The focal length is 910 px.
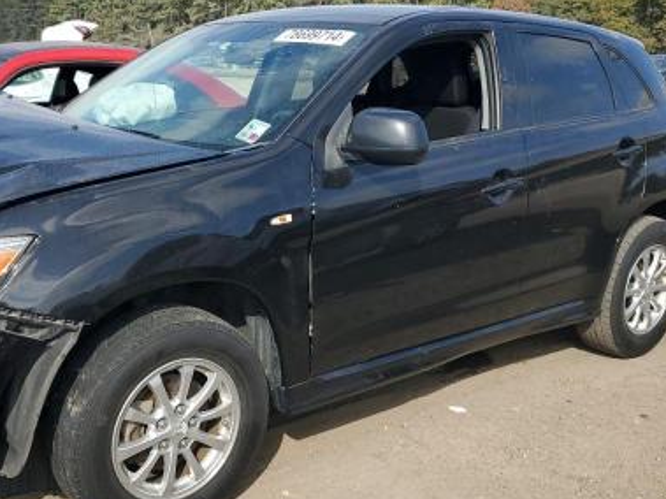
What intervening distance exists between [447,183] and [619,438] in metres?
1.44

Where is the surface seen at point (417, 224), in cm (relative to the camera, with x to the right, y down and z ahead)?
(33, -10, 365)

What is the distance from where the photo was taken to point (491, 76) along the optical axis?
4181 mm

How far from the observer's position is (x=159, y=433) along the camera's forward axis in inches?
118

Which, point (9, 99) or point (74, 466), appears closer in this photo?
point (74, 466)

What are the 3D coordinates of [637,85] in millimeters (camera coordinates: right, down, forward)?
(1596, -867, 4983)

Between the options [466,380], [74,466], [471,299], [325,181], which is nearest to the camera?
[74,466]

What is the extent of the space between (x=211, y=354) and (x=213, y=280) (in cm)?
25

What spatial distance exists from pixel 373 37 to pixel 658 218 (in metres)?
2.19

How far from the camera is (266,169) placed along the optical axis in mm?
3202

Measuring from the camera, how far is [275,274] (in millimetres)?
3208

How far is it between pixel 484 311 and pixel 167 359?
1699mm

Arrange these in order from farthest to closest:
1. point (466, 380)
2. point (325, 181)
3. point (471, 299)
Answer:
1. point (466, 380)
2. point (471, 299)
3. point (325, 181)

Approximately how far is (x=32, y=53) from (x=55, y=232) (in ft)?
14.7

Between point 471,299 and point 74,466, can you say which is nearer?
point 74,466

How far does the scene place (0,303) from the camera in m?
2.62

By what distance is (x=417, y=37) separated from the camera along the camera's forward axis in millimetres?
3851

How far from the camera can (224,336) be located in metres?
3.06

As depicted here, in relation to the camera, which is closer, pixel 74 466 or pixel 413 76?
pixel 74 466

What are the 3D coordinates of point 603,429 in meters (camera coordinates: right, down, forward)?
(1.23, 0.82, 4.27)

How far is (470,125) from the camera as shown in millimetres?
4153

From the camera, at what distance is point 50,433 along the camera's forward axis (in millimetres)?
2847

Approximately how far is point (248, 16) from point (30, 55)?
2.89m
